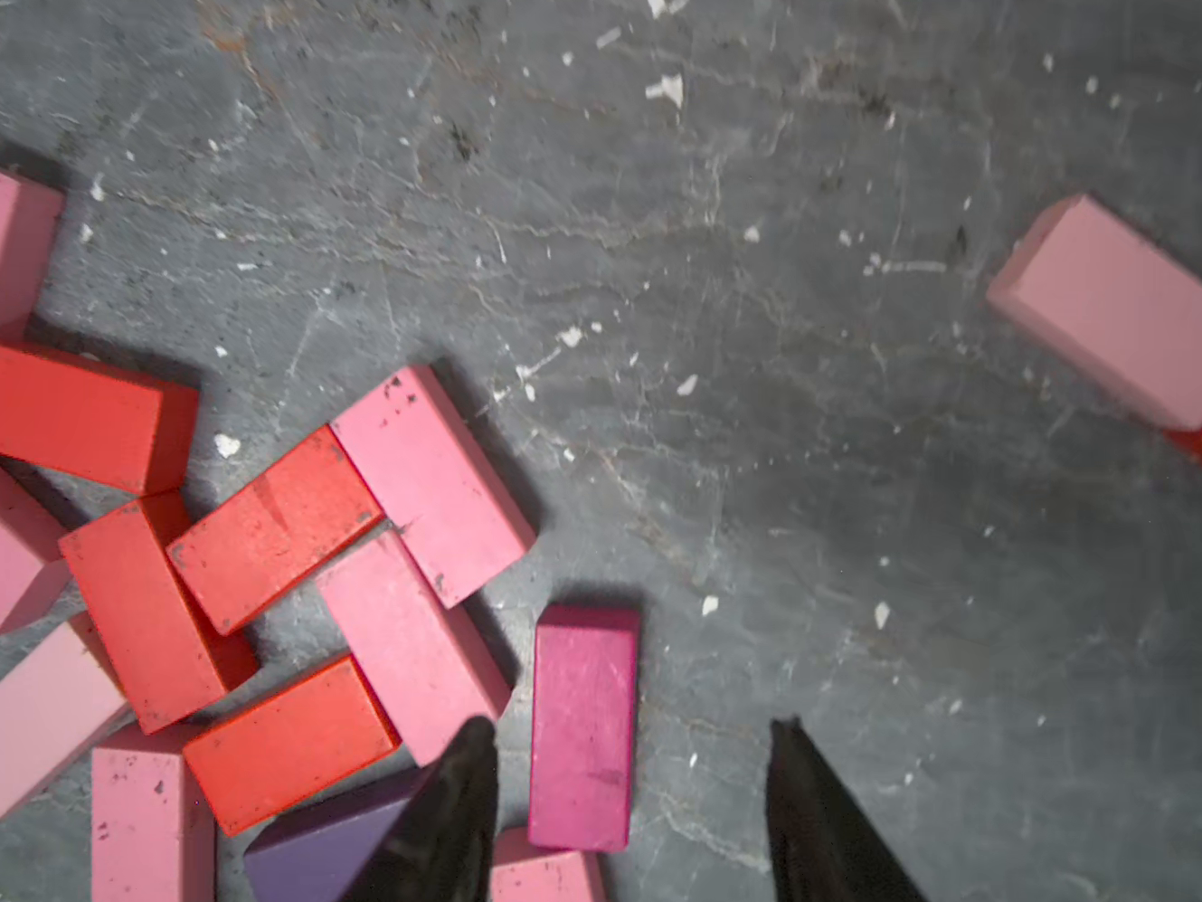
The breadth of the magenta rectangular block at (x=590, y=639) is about 2.9 cm.
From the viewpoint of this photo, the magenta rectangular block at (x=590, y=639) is 17.1 cm away.
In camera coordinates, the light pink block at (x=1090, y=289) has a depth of 15.9 cm.
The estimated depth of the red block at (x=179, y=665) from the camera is 18.0 cm.
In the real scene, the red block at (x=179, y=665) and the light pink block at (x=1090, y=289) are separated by 27.4 cm, point to point.
